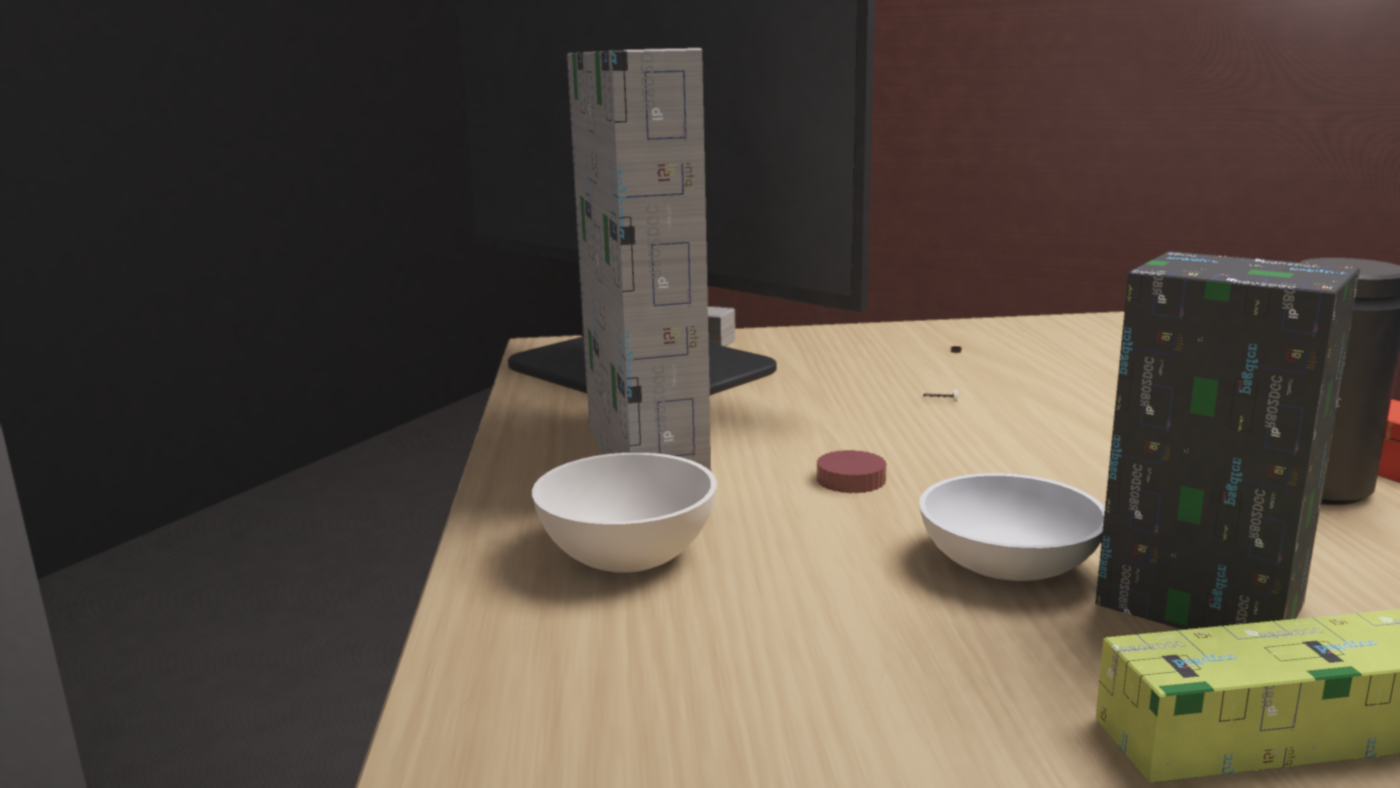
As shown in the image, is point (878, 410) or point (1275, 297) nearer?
point (1275, 297)

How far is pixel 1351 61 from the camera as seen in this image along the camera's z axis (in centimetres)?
336.4

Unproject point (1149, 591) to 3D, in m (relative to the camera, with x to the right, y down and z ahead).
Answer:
(0.227, 0.100, 0.536)

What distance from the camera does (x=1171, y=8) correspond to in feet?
11.68

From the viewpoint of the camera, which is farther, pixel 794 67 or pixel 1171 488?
pixel 794 67

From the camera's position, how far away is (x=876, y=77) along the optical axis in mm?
4095

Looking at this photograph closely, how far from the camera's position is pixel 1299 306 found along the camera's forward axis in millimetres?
461

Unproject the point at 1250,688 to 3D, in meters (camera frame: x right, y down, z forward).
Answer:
(0.214, 0.115, 0.414)

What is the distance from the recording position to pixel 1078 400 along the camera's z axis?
87.9cm

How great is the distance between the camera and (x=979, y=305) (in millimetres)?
4151

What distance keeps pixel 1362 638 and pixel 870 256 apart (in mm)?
3943

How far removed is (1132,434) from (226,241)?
301.5 centimetres

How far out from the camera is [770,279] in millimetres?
852

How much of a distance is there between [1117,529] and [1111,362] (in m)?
0.48

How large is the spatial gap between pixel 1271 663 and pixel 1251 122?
3.65m

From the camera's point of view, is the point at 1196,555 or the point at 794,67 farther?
the point at 794,67

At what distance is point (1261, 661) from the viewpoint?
1.408 ft

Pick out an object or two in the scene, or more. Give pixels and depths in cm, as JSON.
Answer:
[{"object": "monitor", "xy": [755, 144], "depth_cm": 83.1}, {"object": "cap", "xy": [851, 471], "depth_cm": 70.7}]
